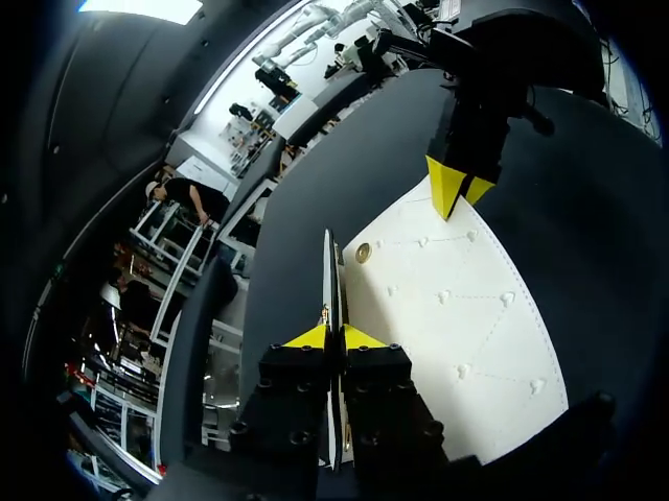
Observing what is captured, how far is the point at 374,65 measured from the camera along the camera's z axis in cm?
317.0

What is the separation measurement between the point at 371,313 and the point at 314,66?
578.4 centimetres

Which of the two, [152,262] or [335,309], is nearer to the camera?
[335,309]

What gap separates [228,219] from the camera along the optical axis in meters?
1.55

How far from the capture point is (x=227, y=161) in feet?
17.39

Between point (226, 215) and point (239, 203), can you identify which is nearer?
point (239, 203)

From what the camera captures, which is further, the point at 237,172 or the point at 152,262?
the point at 237,172

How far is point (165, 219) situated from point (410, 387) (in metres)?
4.36

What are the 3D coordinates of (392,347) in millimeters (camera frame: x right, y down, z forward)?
(26, 43, 88)

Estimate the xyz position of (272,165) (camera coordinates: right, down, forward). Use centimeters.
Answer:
(-44.2, -59.8, 146.4)

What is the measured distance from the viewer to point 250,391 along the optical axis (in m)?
0.29

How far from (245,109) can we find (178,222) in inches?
128.08

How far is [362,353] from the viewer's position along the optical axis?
85mm

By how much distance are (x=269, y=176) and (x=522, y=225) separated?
4.715 ft

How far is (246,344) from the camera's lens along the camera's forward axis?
37.1 centimetres

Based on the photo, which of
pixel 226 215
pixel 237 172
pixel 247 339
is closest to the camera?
pixel 247 339

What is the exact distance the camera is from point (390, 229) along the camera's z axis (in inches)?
7.07

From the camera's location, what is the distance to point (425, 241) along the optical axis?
148 mm

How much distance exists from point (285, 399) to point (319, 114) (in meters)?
1.56

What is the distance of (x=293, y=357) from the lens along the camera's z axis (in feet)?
0.27

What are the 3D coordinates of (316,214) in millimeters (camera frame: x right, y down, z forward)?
(-35, -67, 428)

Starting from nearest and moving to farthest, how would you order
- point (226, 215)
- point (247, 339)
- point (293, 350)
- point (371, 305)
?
point (293, 350) < point (371, 305) < point (247, 339) < point (226, 215)

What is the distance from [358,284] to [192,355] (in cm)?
85.6
